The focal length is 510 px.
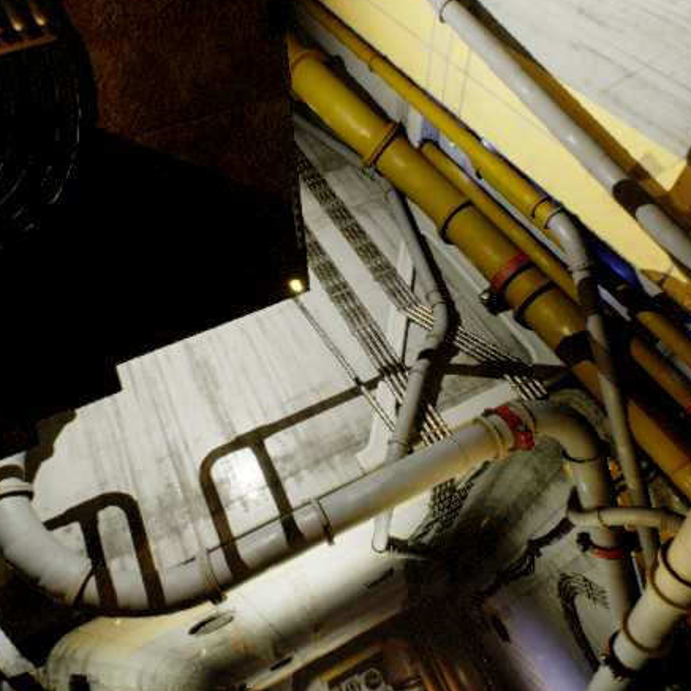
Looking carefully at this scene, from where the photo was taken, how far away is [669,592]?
590cm

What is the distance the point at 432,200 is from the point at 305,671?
66.4 ft

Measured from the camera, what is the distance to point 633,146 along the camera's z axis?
5.60 m

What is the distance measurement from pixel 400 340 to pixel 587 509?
3.79 metres

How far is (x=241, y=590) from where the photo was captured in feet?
26.9

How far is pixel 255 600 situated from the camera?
9071 mm

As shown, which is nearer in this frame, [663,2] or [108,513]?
[663,2]

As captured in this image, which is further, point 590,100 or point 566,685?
point 566,685

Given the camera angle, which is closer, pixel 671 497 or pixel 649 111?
pixel 649 111

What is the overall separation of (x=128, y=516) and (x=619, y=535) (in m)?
7.08

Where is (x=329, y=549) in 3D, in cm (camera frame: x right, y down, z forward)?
(-30, 360, 883)

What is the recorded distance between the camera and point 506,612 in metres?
14.6

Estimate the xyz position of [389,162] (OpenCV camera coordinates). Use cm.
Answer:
(80, -340, 950)

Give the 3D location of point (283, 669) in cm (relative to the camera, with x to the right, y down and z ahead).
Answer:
(-234, 1212, 1858)

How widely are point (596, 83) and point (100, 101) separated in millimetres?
5225

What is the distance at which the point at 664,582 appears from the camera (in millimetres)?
5919

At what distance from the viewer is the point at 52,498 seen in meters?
6.92

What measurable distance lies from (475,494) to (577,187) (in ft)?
22.5

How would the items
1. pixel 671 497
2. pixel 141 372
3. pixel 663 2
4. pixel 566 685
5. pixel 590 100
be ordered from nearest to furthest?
pixel 663 2 → pixel 590 100 → pixel 671 497 → pixel 141 372 → pixel 566 685

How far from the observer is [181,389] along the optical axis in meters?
7.94

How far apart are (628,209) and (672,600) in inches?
177

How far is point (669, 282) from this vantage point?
5823mm

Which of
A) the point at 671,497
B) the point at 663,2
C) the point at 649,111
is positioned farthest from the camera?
the point at 671,497
